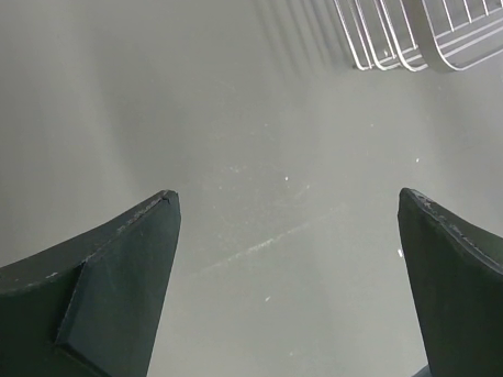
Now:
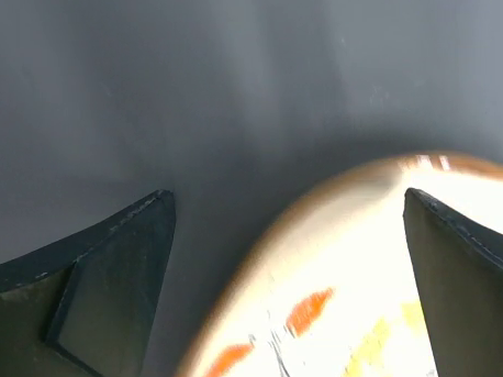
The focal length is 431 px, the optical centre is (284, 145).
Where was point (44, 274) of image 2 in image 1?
on the gripper
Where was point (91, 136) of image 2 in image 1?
out of view
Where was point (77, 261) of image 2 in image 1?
on the gripper
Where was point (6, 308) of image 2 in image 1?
on the gripper
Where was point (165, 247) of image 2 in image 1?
on the gripper
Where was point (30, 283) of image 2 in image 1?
on the gripper
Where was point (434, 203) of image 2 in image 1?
on the gripper
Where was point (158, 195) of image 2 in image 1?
on the gripper
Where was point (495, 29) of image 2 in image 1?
out of view
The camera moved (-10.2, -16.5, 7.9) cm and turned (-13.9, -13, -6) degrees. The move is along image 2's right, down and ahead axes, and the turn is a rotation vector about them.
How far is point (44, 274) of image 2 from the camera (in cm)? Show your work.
Match in image 1: it moves with the camera, so can't triangulate
Estimated depth ≈ 7.7 cm
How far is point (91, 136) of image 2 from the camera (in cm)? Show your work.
Match in image 1: out of view, so can't triangulate
Estimated depth ≈ 13.7 cm
